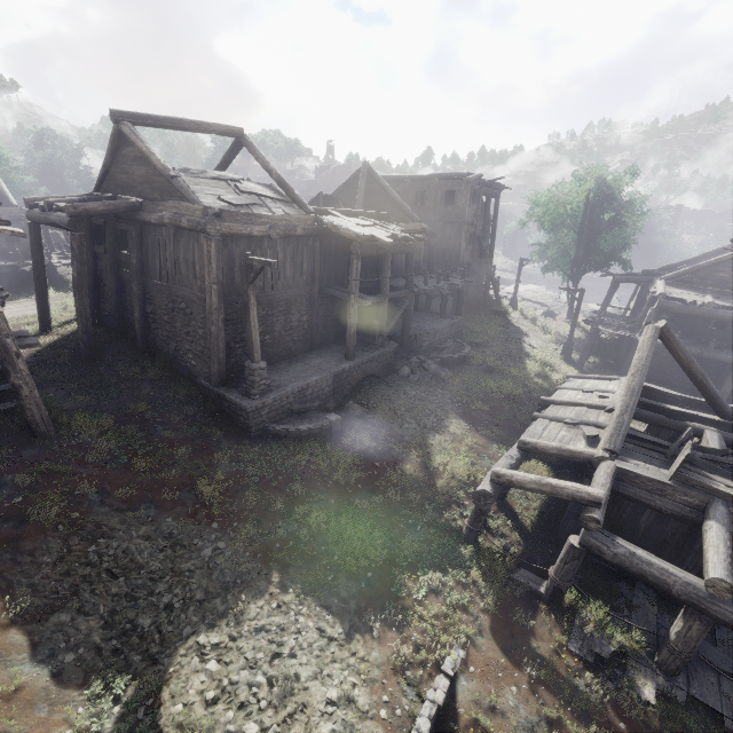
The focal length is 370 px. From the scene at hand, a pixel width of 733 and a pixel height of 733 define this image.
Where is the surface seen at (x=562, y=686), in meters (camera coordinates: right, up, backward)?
(3.90, -6.36, -7.29)

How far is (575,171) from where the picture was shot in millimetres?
32906

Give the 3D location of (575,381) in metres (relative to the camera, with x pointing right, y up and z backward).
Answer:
(9.84, -0.73, -17.25)

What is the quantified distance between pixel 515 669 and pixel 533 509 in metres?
5.29

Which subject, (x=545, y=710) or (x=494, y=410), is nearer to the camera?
(x=545, y=710)

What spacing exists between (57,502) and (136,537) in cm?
180

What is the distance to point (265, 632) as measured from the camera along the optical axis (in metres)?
7.49

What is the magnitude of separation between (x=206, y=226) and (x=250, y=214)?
178cm

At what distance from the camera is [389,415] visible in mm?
15281

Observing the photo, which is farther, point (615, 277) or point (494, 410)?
point (615, 277)

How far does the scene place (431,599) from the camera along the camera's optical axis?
8.71 meters

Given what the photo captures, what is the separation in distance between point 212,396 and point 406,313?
34.2 feet

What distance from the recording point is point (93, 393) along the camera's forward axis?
12.2 meters

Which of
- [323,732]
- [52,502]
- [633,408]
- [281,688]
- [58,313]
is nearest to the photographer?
[323,732]

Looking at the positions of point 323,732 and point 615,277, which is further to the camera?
point 615,277

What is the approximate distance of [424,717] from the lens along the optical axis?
6035 millimetres

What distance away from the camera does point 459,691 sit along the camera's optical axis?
7.06 metres

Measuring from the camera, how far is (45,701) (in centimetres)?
548

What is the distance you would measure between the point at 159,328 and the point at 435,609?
13936mm

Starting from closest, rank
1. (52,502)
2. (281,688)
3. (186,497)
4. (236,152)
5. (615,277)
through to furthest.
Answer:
1. (281,688)
2. (52,502)
3. (186,497)
4. (236,152)
5. (615,277)

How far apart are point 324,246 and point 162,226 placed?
629cm

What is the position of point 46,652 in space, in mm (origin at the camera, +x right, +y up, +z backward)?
(-5227, -4666, -5984)

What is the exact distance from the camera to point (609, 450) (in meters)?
10.1
